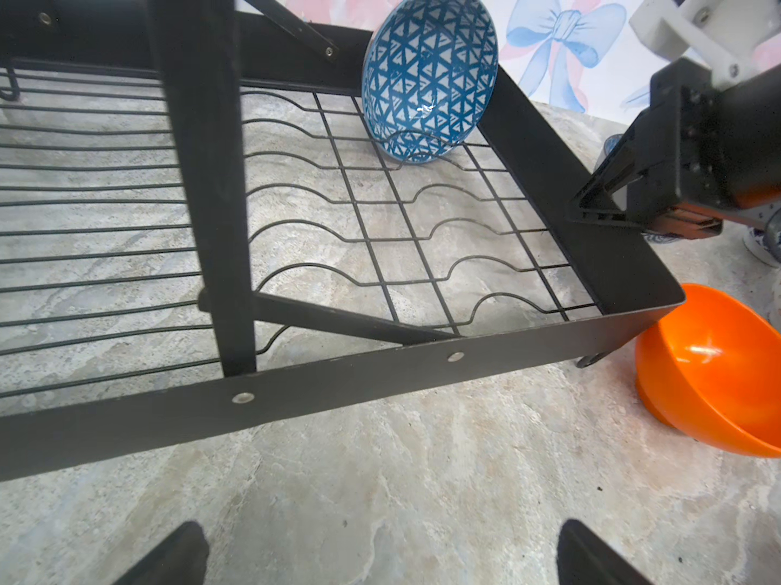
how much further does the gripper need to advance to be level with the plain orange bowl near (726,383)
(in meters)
Approx. 0.16 meters.
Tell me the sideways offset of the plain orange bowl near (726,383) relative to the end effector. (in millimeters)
Best guess: 257 millimeters right.
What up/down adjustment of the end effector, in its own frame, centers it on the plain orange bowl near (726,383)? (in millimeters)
Move 63 millimeters down.
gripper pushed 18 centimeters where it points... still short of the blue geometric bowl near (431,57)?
yes
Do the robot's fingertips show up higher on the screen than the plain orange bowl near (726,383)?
No.
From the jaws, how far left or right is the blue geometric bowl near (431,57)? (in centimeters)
5 centimeters right or so.
